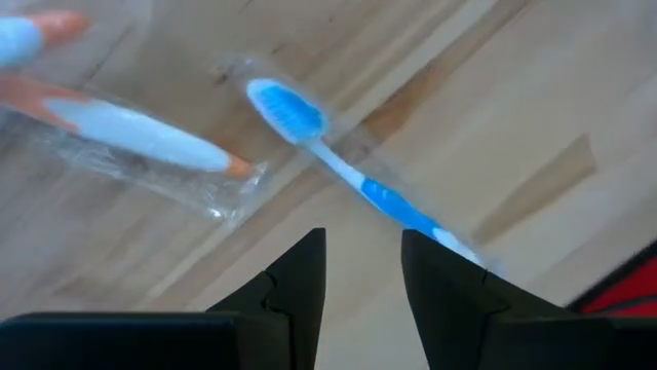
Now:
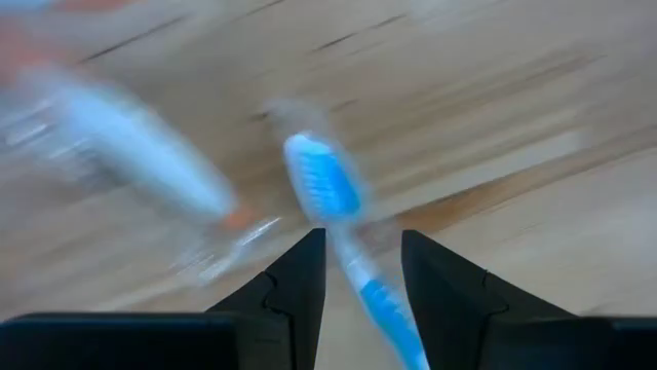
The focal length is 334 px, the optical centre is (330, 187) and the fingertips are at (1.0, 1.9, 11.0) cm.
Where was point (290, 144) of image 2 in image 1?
[252, 92]
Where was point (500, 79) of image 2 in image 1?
out of view
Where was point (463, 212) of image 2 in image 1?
[414, 102]
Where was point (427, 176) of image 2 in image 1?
[371, 80]
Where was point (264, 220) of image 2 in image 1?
[258, 166]
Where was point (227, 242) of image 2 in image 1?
[237, 193]
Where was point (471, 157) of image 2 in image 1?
[399, 53]
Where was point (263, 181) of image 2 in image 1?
[244, 132]
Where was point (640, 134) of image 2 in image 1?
out of view
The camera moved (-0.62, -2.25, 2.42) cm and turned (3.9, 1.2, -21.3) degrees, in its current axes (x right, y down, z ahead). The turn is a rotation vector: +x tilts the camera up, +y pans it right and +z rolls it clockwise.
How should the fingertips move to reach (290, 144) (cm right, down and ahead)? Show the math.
Same point in image 1: (252, 92)
Lens distortion: small
With the camera's turn undone = (252, 92) rotated by (-3.9, -1.2, 21.3) degrees = (282, 93)
Shift in y = 93 − 144 = -51 px
Pixels from centre = 93 − 187 = -94 px
Depth = (focal length × move down − pixels from centre × move ahead) / shift = (334 × (-2.25) − (-94) × 2.42) / (-51) = (-751.5 − (-227.48)) / (-51) = -524.02 / (-51) = 10.3 cm
Right of the camera = (x − centre x) × depth / focal length = (290 − 330) × 10.3 / 334 = -1.2 cm
Down from the camera = (y − centre y) × depth / focal length = (144 − 187) × 10.3 / 334 = -1.3 cm
From the fingertips = (right, down, depth) − fingertips = (-1.2, -1.3, 10.3) − (1.0, 1.9, 11.0) = (-2.2, -3.2, -0.7) cm
Would the fingertips close on that exact spot? no
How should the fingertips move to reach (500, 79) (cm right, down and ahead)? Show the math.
Same point in image 1: out of view, so can't triangulate
Estimated depth ≈ 10.6 cm
Right of the camera = (x − centre x) × depth / focal length = (500 − 330) × 10.6 / 334 = 5.4 cm
Down from the camera = (y − centre y) × depth / focal length = (79 − 187) × 10.6 / 334 = -3.4 cm
From the fingertips = (right, down, depth) − fingertips = (5.4, -3.4, 10.6) − (1.0, 1.9, 11.0) = (4.4, -5.3, -0.4) cm
Would the fingertips close on that exact spot? no
